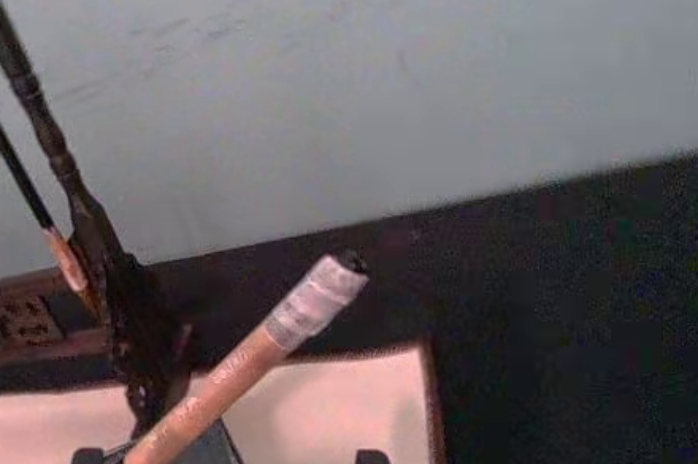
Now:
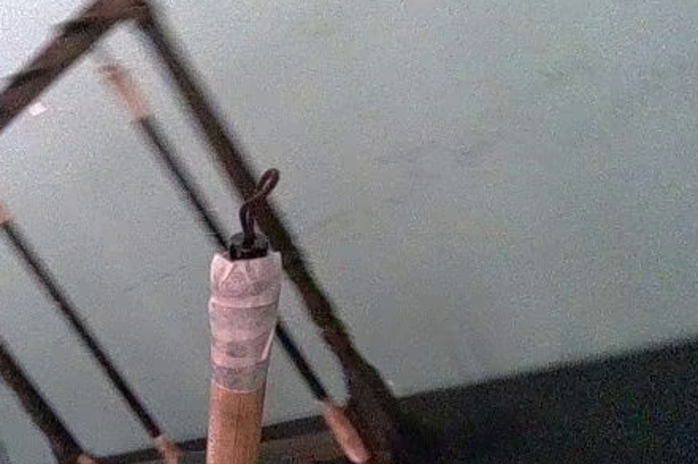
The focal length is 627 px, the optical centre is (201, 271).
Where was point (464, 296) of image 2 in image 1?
[199, 174]
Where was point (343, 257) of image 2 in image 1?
[96, 126]
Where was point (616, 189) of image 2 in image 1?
[324, 87]
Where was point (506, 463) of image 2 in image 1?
[214, 314]
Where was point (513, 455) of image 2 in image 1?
[220, 309]
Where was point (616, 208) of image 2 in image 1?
[323, 105]
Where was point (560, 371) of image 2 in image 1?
[269, 246]
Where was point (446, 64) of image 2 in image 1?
out of view
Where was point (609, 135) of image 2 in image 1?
[324, 38]
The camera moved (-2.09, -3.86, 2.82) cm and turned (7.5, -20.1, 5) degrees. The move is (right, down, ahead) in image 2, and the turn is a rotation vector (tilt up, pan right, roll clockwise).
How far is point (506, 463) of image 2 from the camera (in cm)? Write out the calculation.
In image 1: (214, 314)
Lens distortion: small
Without the rotation = (214, 314) rotated by (-7.5, 20.1, -5) degrees = (456, 393)
Shift in y = 393 - 463 = -70 px
Pixels from centre = 393 - 271 = 122 px
Depth = (focal length * move down - pixels from centre * move ahead) / shift = (627 * (-3.86) - 122 * 2.82) / (-70) = (-2420.22 - 344.04) / (-70) = -2764.26 / (-70) = 39.5 cm
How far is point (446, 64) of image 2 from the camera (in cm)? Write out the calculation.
In image 1: out of view, so can't triangulate
Estimated depth ≈ 37.4 cm
